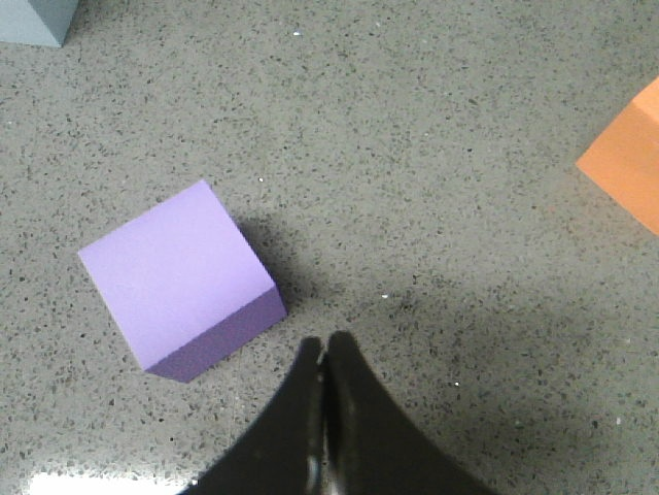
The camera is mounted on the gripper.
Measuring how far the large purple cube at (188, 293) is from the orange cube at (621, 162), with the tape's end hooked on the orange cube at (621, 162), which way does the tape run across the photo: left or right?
left
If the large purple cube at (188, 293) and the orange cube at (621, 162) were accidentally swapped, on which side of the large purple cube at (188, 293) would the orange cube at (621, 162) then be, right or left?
left
